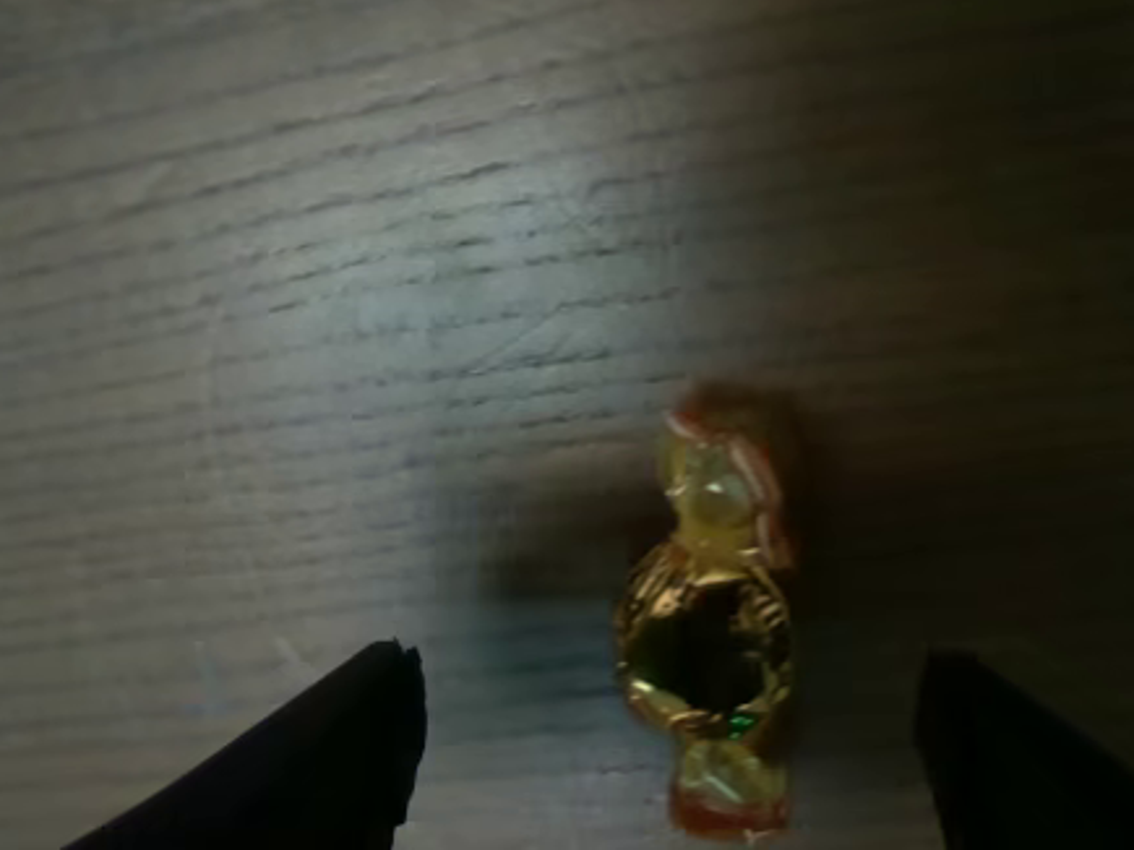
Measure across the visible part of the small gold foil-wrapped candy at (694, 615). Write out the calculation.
Physical size ≈ 2.0 cm
Edge pixels: (619, 615), (788, 615)
Apparent size = 788 - 619 = 169 px
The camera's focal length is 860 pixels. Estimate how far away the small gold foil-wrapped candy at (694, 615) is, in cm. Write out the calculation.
Depth = focal length × physical size / apparent size = 860 × 2.0 / 169 = 10.2 cm
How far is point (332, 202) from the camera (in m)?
0.102
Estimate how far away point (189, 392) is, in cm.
10.8
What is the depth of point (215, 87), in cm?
10.0
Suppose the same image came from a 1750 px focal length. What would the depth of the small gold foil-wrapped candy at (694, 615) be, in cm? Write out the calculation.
Depth = focal length × physical size / apparent size = 1750 × 2.0 / 169 = 20.7 cm
